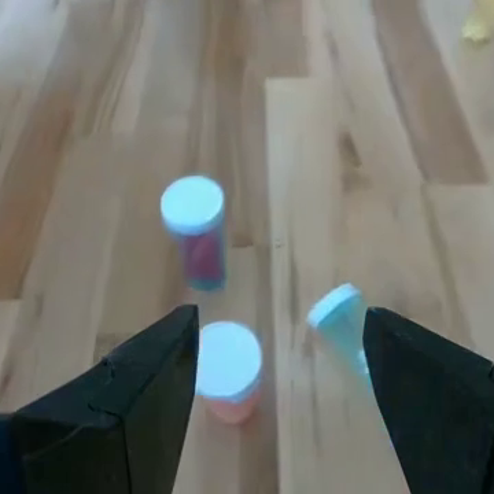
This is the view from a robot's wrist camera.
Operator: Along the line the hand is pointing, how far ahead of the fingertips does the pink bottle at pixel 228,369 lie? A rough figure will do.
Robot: 3 cm
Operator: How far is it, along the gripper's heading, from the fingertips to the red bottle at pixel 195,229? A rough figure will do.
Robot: 8 cm
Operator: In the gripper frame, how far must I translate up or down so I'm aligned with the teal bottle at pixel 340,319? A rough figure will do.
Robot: down by 4 cm
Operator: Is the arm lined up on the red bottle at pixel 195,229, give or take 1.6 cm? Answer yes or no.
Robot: no
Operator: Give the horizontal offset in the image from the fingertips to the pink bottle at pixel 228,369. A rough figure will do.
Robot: left by 2 cm
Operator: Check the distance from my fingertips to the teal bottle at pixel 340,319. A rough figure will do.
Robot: 10 cm
